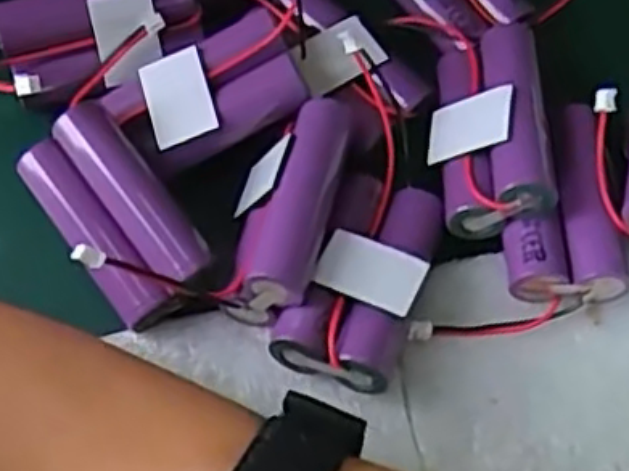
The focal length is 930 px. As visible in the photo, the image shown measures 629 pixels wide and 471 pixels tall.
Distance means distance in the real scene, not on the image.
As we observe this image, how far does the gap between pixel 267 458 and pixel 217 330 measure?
75 mm

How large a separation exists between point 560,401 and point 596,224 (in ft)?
0.177

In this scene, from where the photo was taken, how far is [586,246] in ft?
0.920

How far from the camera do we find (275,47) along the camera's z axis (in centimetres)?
29.3

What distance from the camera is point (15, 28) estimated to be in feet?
0.994

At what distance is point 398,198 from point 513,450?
83mm

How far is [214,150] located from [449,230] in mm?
79

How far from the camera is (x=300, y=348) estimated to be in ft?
0.870

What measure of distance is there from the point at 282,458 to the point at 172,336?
78 mm

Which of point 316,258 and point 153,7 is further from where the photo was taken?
point 153,7

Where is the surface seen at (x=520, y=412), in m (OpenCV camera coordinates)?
(0.061, 0.052, 0.278)

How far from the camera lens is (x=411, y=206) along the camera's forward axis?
11.57 inches

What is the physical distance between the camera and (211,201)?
0.306 metres

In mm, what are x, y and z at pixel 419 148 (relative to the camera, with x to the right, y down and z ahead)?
(34, -28, 302)

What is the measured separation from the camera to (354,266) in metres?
0.274

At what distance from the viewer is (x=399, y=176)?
0.973 ft

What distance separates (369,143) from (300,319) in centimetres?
6.5

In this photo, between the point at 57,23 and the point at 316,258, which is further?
the point at 57,23

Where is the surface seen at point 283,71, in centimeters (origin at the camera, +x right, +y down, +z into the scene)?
(-1.0, -5.2, 29.3)

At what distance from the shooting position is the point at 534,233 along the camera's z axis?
28.3 cm
